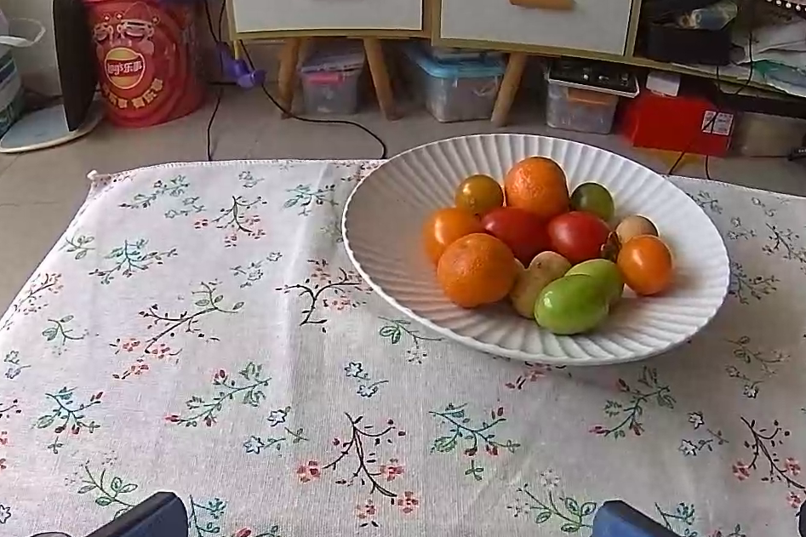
Seen in the photo, is the white ribbed plate @ (388,209) positioned left or right of the red tomato @ (520,225)? Answer in JSON. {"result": "left"}
Is the 2 centimeters opening of the gripper too small for the tangerine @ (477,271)? Answer in JSON. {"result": true}
In the wrist camera's frame, what's the left/right, up/down and forward/back translation from the red tomato @ (520,225) to the tangerine @ (477,271)? Measure in centimetres. Count right and up and forward as positive. Answer in JSON. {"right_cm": -3.0, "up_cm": -3.1, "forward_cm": -4.6}
